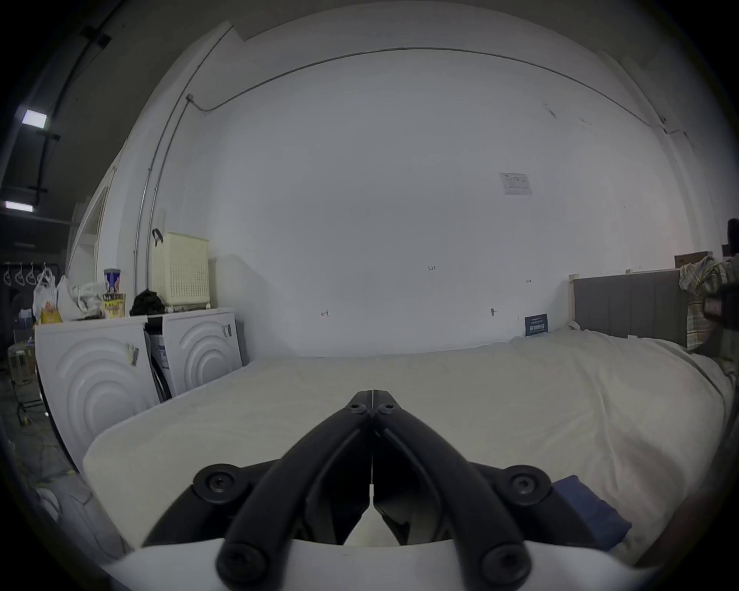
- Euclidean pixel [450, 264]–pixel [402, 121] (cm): 105.9
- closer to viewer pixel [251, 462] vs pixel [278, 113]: pixel [251, 462]
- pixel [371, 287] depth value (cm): 124.2
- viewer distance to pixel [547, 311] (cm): 107.7
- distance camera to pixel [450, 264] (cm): 117.4
